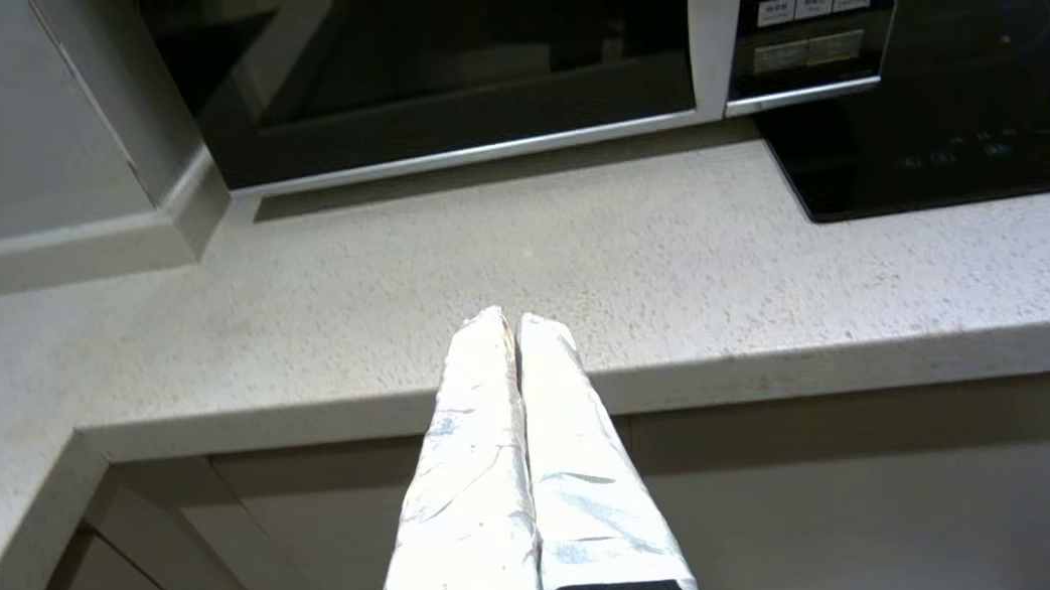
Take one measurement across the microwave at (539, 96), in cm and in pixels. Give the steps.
Physical span ≈ 46.2 cm
Edge pixels: (183, 96), (826, 96)
Span in the image = 826 − 183 = 643 px
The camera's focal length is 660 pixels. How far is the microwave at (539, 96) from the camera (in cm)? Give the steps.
Depth = focal length × physical span / span in the image = 660 × 46.2 / 643 = 47.4 cm
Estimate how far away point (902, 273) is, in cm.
36.1
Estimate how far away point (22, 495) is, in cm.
40.7
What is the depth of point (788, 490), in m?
0.433
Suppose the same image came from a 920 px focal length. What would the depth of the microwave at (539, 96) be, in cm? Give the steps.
Depth = focal length × physical span / span in the image = 920 × 46.2 / 643 = 66.1 cm
